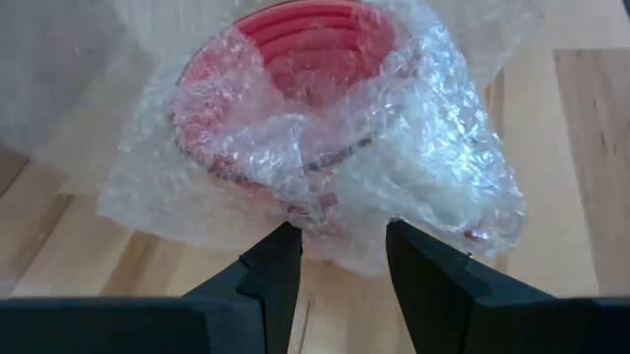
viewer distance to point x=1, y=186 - 25.6 centimeters.
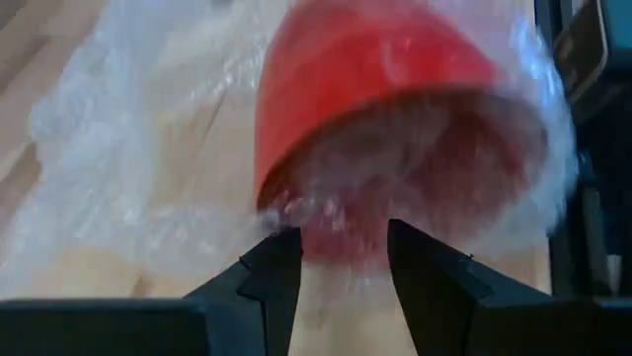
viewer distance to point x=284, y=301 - 7.5 centimeters.
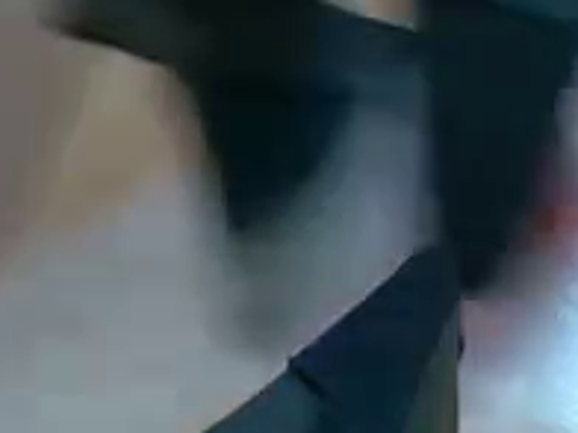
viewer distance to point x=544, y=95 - 12.2 centimeters.
